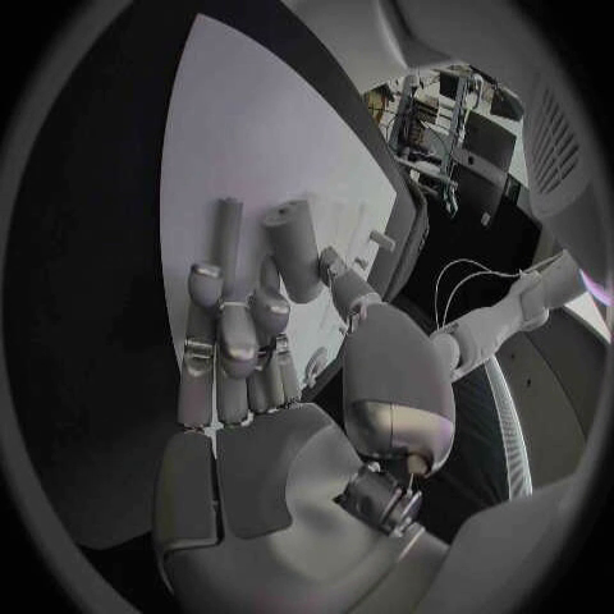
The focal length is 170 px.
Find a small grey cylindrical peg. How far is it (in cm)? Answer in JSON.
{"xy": [288, 227], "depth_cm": 10.3}
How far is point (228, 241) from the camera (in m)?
0.091
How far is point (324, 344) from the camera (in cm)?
33.7
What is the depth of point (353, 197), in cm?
18.5
